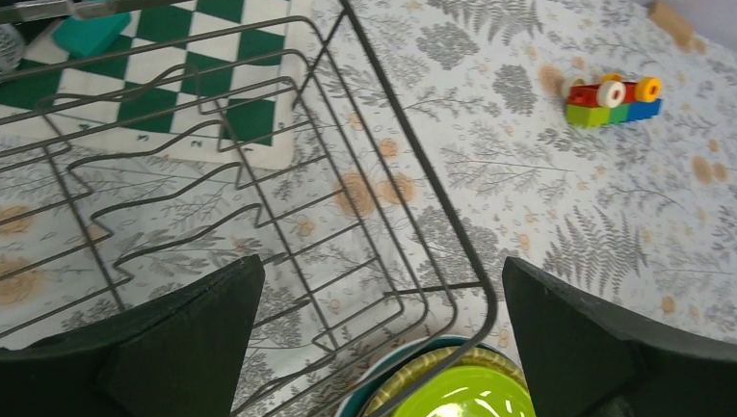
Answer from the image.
Which of these two is further from the camera: the rack at pixel (488,289), the teal brick at pixel (90,32)? teal brick
Compute the depth of pixel (310,324) in camera coordinates. Use mm. Number only. 318
Distance of pixel (470,389) from the lens? Use mm. Number only. 301
